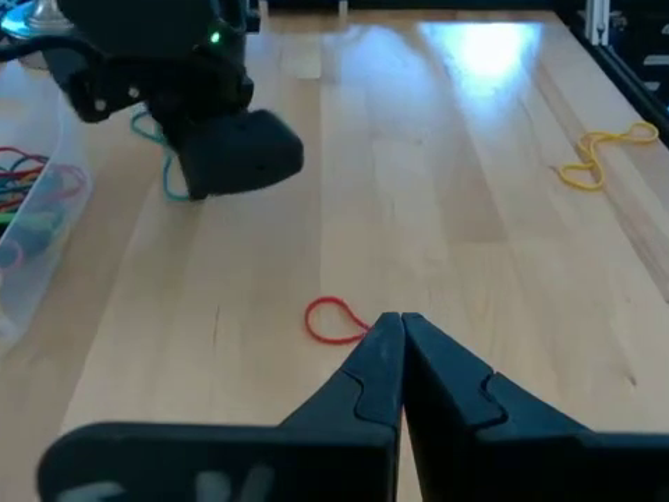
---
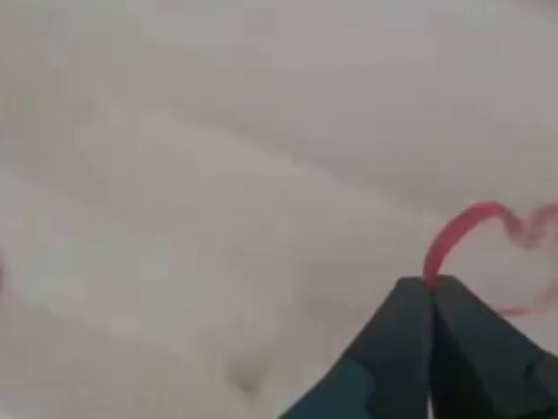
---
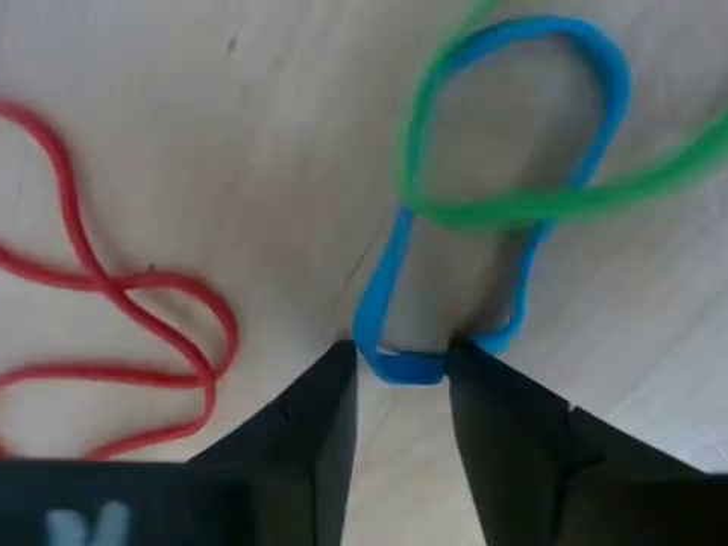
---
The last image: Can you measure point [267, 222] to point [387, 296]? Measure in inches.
1.0
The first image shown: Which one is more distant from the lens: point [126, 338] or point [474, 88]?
point [474, 88]
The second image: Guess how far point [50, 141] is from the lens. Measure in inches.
10.3
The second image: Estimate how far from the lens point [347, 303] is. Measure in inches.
9.2
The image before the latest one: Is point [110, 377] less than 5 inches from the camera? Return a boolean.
false
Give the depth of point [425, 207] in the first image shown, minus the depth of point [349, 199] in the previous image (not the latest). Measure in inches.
4.9
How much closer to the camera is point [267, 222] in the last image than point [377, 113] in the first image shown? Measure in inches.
14.1
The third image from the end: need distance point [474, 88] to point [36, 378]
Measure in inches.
18.2
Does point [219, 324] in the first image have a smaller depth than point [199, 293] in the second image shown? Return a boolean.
false
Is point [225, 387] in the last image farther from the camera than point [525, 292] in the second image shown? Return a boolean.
false
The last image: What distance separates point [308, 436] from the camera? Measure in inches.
2.5
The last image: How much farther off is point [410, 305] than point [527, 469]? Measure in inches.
1.1
